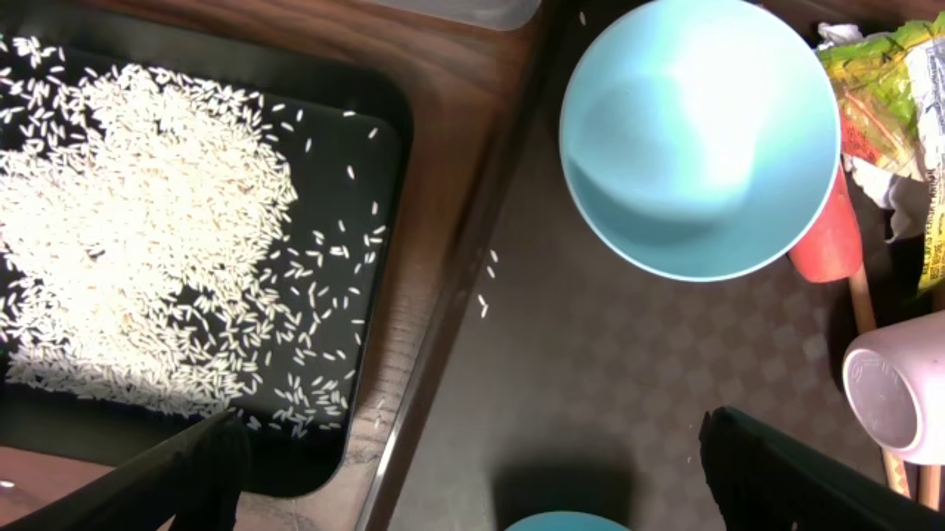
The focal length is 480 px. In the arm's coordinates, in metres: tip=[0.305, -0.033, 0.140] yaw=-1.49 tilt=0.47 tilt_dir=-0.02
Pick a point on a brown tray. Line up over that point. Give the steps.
Brown tray: at (592, 369)
Where the gripper would land: (457, 336)
Offset right in the image: about 0.069 m
Offset up in the image: about -0.016 m
Image right, in the arm's axes = (cos(yaw), sin(yaw)) = (cos(-1.49), sin(-1.49)) = (0.081, -0.997)
Image up, in the arm's axes = (-sin(yaw), cos(yaw)) = (0.997, 0.081)
Move = offset right * image right + offset up * image up = 0.069 * (0.081, -0.997) + (-0.016) * (0.997, 0.081) = (-0.010, -0.070) m
Target = tip + move = (0.305, -0.033) + (-0.010, -0.070) = (0.295, -0.103) m
Distance to move = sqrt((-0.010)^2 + (-0.070)^2) = 0.071 m
Lined up already (within 0.02 m)? 0.071 >= 0.02, so no
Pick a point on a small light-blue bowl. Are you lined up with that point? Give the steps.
Small light-blue bowl: at (702, 140)
Where the gripper would land: (457, 336)
Offset right in the image: about 0.120 m
Offset up in the image: about 0.100 m
Image right, in the arm's axes = (cos(yaw), sin(yaw)) = (cos(-1.49), sin(-1.49)) = (0.081, -0.997)
Image up, in the arm's axes = (-sin(yaw), cos(yaw)) = (0.997, 0.081)
Move = offset right * image right + offset up * image up = 0.120 * (0.081, -0.997) + 0.100 * (0.997, 0.081) = (0.109, -0.112) m
Target = tip + move = (0.305, -0.033) + (0.109, -0.112) = (0.414, -0.145) m
Distance to move = sqrt(0.109^2 + (-0.112)^2) = 0.156 m
Lined up (within 0.02 m)? 0.156 >= 0.02, so no
